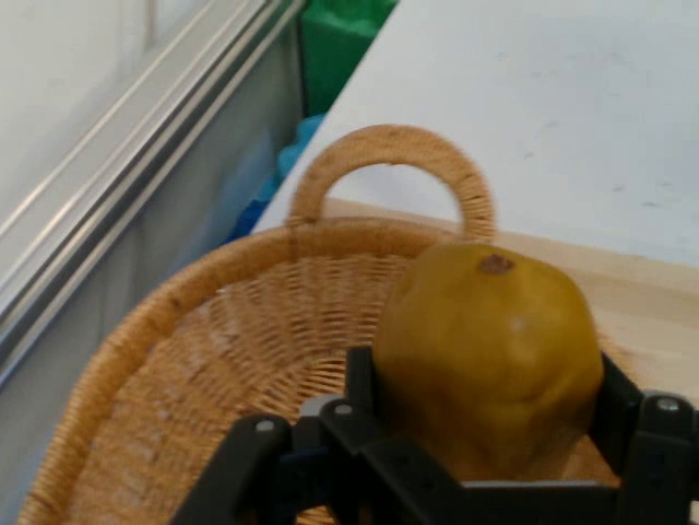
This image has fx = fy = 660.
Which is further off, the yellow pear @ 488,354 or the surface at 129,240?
Probably the surface at 129,240.

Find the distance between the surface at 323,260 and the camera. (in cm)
Depth: 35.8 cm.

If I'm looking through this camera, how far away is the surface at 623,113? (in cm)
53.0 cm, roughly.

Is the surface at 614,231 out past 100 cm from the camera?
no

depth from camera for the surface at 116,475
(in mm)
314 mm, roughly.

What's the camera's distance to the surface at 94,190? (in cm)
Depth: 50.6 cm.

